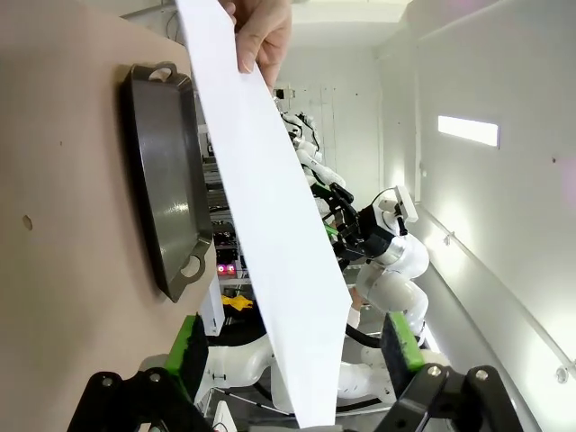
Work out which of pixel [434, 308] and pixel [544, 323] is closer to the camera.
pixel [544, 323]

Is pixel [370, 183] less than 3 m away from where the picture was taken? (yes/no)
no

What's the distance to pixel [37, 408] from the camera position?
0.20 m

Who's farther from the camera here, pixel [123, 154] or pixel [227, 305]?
pixel [227, 305]

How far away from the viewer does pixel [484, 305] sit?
2.42 m

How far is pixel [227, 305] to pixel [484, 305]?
2.22 m

